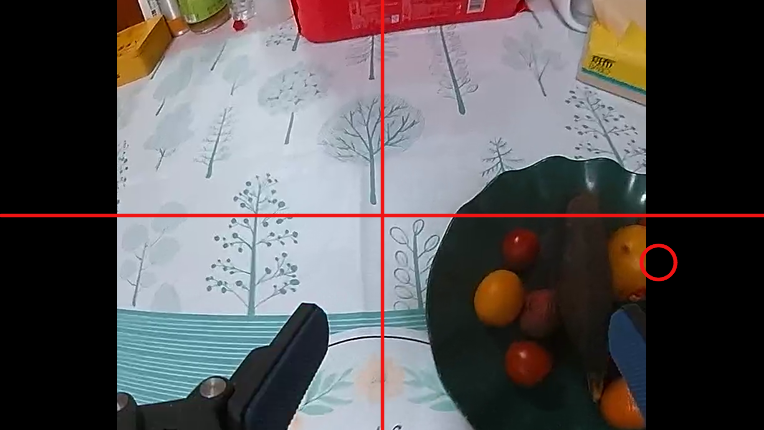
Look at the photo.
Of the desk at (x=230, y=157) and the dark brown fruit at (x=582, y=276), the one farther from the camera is the desk.
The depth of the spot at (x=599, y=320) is 18.6 centimetres.
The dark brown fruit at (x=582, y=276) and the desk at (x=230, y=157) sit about 32.2 centimetres from each other.
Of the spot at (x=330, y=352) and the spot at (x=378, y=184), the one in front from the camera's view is the spot at (x=330, y=352).
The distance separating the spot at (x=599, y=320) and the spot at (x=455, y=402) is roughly 9.5 centimetres.
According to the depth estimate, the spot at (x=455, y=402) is 19.8 centimetres from the camera.
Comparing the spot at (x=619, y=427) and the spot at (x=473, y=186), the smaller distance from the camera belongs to the spot at (x=619, y=427).
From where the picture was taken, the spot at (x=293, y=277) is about 28.4 centimetres away.
